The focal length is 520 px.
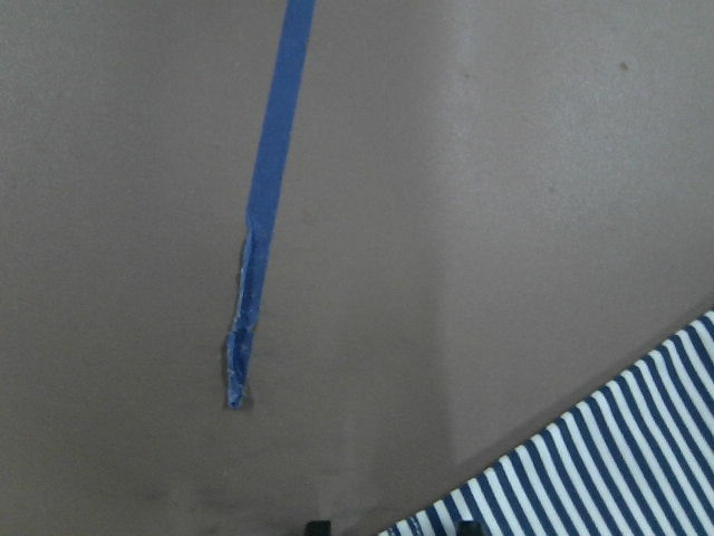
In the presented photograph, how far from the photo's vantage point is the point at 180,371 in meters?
0.163

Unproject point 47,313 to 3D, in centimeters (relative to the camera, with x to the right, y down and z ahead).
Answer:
(-9.7, 1.3, 16.3)

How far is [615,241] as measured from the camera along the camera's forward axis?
18.1 cm

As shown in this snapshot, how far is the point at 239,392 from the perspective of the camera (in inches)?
6.34

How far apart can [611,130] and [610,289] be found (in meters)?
0.059

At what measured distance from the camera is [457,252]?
17.6 centimetres

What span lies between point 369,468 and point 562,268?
0.093 metres

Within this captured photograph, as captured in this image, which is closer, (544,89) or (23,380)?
(23,380)

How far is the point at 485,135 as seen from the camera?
0.603ft

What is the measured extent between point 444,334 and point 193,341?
0.081 meters

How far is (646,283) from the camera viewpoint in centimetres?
17.9

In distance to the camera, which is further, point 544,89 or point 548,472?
point 544,89

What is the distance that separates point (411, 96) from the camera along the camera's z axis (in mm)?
184

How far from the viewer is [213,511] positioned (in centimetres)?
15.7

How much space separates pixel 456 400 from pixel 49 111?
166mm

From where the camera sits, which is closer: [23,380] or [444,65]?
[23,380]

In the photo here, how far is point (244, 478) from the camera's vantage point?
0.521 ft

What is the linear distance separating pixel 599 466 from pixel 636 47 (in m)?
0.152

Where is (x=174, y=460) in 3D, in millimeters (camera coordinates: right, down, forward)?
(-56, 58, 158)

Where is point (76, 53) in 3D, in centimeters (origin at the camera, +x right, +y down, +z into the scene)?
(-9.7, -7.5, 17.8)

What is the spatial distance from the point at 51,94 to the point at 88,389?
99 millimetres
